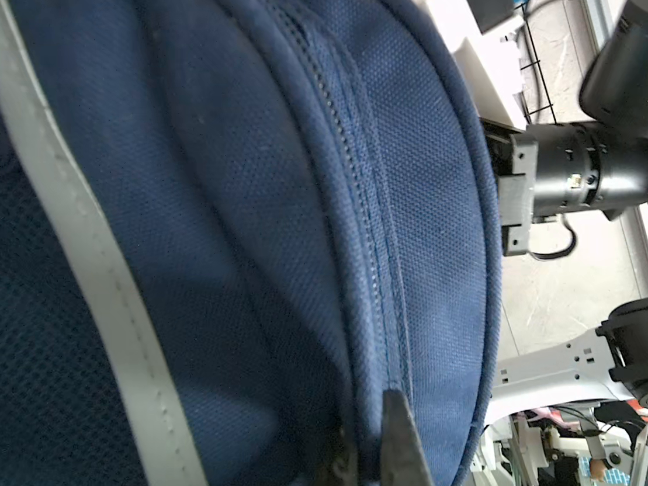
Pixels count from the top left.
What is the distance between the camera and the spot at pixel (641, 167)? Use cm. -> 19.9 cm
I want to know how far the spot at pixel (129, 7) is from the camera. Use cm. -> 6.9 cm
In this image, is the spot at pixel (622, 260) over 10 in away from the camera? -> Yes
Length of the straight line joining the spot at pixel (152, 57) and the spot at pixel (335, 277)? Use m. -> 0.049 m
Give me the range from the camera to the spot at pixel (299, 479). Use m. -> 0.091 m
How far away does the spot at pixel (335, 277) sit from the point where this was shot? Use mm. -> 73 mm
